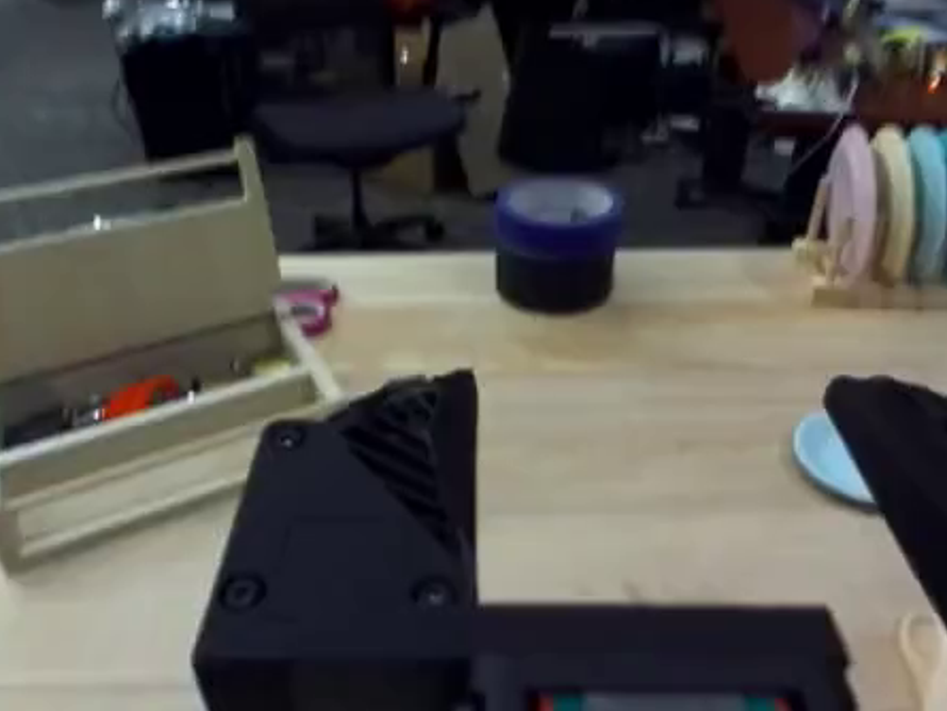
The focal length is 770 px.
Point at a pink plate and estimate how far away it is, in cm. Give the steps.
Pixel: (852, 173)
Edges: (852, 126), (852, 282)
Size in the image = 282 - 126 = 156 px
Actual size ≈ 11.5 cm
Distance = focal length · actual size / size in the image = 770 · 11.5 / 156 = 56.8 cm
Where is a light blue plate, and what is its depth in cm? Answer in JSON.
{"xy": [828, 467], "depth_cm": 44.0}
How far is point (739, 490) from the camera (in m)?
0.431
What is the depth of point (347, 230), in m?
2.541
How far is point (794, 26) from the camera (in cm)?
172.8
